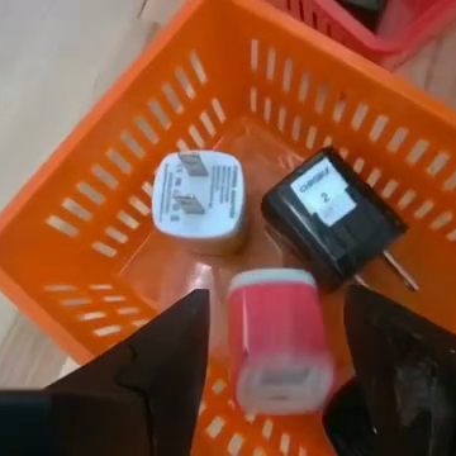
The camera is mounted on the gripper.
Measure the width of the white plug block at (198,196) from the image. Give it in inches. -> 1.3 in
If you measured from the camera, would the black plug block at (331,222) or the pink-red block at (274,336) be closer? -> the pink-red block
Looking at this photo, what's the depth of the orange basket? Give it in inches. -> 5.3 in
